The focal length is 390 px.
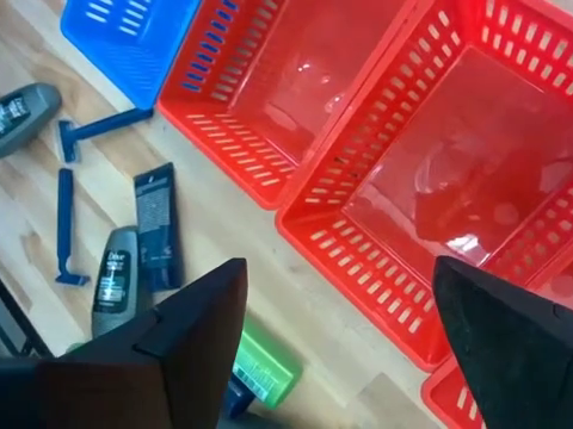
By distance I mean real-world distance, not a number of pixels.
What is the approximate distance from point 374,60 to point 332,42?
79mm

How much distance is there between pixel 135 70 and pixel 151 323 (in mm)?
261

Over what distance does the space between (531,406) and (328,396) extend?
0.23 meters

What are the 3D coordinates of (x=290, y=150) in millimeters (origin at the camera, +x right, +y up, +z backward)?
(3, 44, -270)

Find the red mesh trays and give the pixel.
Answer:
[457,179]

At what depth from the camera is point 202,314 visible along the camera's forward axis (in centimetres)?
7.4

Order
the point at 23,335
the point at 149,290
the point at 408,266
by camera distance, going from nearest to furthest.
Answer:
1. the point at 408,266
2. the point at 149,290
3. the point at 23,335

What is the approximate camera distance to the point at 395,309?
0.662 feet

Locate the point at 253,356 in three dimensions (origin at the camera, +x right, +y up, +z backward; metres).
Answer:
(-0.023, -0.100, -0.273)

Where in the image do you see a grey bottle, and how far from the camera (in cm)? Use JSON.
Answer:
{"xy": [114, 280], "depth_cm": 32.9}

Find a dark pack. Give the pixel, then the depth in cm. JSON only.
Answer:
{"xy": [156, 227], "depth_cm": 32.0}

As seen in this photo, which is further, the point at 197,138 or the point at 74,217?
the point at 74,217

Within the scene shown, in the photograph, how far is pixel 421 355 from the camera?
0.598ft

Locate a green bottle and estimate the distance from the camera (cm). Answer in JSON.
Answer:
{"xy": [260, 370], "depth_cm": 27.0}

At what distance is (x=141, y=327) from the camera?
68 mm

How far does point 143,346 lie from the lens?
62 mm

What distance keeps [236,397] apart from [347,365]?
0.283 feet

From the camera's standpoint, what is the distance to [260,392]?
10.63 inches

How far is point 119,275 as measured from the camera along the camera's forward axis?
1.079 ft

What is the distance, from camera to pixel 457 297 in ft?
0.29

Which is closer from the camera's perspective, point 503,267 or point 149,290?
point 503,267
